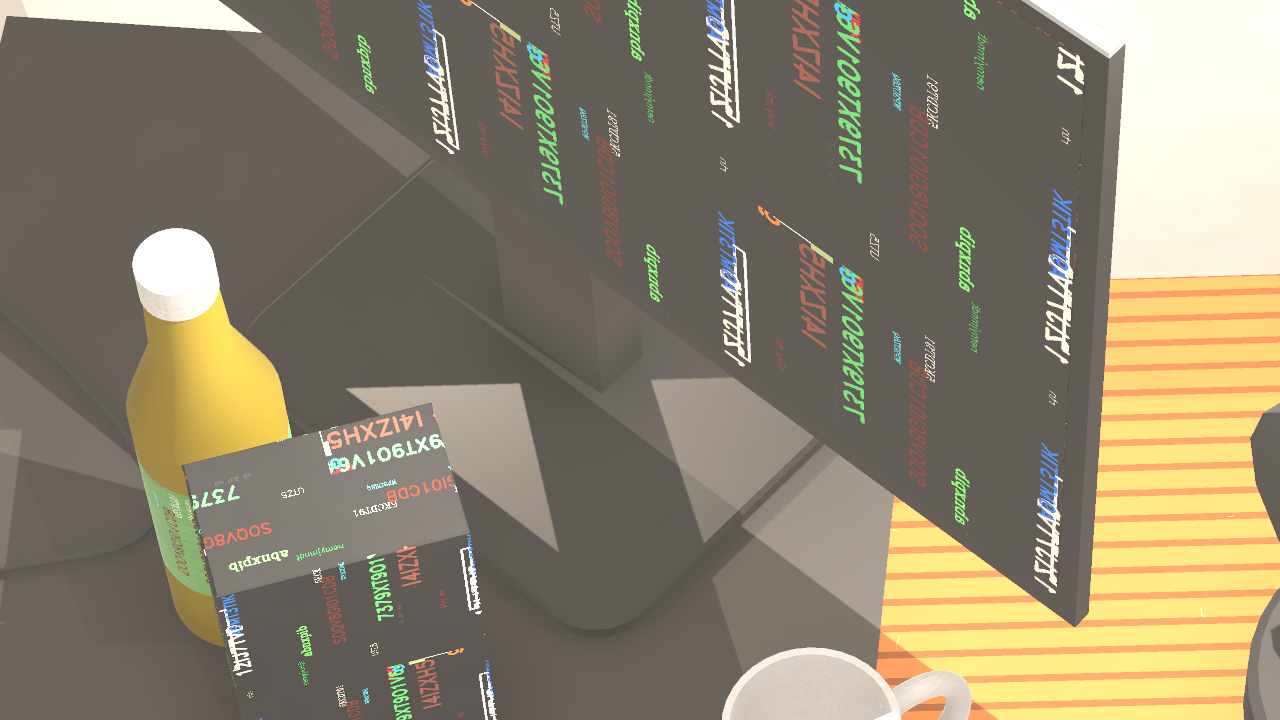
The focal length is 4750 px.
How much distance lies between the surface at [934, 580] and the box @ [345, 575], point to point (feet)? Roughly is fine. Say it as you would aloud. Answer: One foot
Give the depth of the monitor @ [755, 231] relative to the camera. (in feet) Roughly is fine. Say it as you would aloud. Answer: Six feet
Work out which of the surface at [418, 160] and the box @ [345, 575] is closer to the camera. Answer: The box @ [345, 575]
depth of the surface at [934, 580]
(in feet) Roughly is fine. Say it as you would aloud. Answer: Six feet
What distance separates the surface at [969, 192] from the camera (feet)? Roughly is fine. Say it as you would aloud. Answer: Five feet
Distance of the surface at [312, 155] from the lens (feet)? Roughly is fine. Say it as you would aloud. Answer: Seven feet
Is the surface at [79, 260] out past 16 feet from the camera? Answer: No
